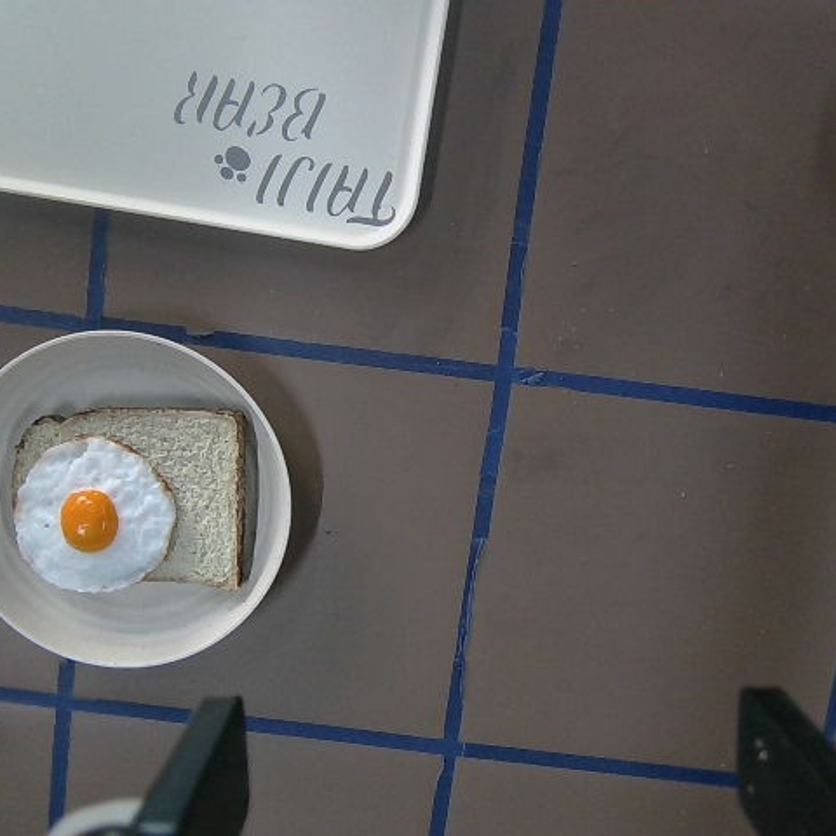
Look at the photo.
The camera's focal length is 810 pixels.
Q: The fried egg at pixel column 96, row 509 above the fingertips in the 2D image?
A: yes
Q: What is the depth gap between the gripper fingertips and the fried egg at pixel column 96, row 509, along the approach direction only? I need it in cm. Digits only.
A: 29.4
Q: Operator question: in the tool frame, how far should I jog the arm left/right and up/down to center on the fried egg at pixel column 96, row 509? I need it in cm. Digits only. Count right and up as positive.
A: (-19.9, -2.6)
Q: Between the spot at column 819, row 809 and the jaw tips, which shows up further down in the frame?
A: the spot at column 819, row 809
